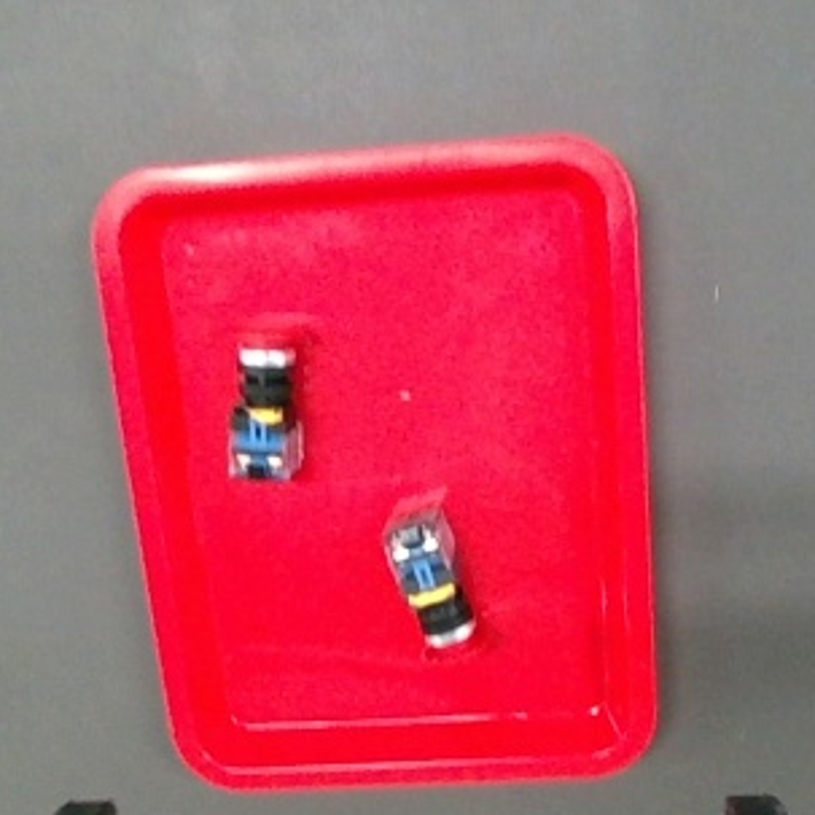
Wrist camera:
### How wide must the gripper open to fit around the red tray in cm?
26.7

